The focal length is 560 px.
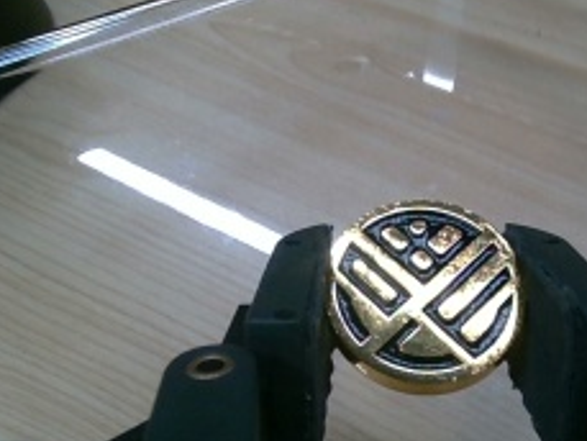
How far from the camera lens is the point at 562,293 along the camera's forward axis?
2.83 inches

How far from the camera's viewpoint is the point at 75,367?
161 millimetres

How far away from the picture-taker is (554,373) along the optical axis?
0.072m

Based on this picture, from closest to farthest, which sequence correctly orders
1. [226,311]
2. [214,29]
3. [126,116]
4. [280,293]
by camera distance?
[280,293] < [226,311] < [126,116] < [214,29]

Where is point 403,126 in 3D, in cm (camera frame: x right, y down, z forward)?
(3.9, -3.3, 19.3)

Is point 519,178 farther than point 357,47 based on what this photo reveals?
No

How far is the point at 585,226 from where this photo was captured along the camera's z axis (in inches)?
6.45

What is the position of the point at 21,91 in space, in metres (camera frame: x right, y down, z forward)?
(-0.100, -0.048, 0.223)

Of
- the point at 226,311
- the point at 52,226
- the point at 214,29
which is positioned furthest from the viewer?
the point at 214,29

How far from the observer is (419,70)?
0.207 m

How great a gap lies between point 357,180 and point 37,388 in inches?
4.32

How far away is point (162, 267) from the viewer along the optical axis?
0.175 meters

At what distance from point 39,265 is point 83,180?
0.032m

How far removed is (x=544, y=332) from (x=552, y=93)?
0.146 metres

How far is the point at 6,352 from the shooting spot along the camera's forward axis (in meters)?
0.166

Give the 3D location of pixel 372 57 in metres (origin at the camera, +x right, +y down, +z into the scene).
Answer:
(0.031, -0.063, 0.213)

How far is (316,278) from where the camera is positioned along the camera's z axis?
0.084 metres

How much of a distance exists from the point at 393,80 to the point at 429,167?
0.042 meters

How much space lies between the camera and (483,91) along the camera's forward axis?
198mm

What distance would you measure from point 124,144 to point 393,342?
148mm

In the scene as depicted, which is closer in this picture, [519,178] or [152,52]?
[519,178]

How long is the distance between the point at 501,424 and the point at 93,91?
18.1cm

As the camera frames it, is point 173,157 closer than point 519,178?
No
